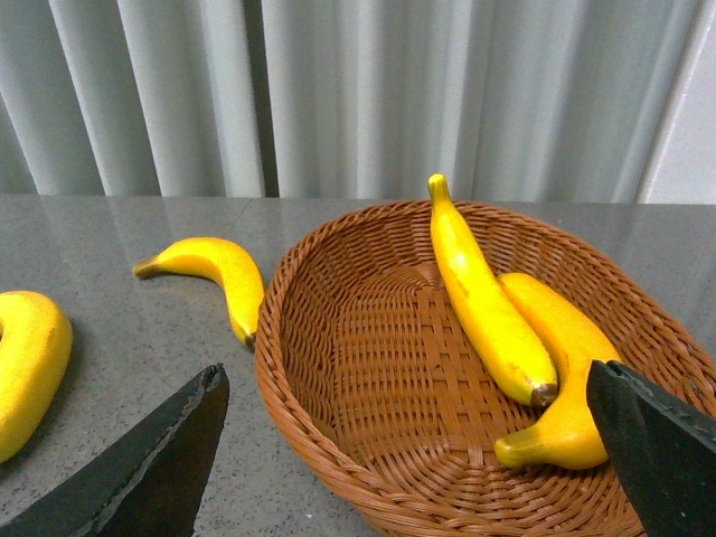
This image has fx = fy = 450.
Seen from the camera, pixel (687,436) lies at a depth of 2.9 inches.
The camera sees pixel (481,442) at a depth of 10.4 inches.
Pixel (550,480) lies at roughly 9.4 inches from the camera.
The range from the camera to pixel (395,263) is 17.2 inches.
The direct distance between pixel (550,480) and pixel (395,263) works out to 9.6 inches.
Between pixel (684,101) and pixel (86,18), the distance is 30.1 inches.
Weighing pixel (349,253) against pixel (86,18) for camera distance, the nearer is pixel (349,253).
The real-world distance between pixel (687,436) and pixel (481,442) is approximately 8.1 inches.
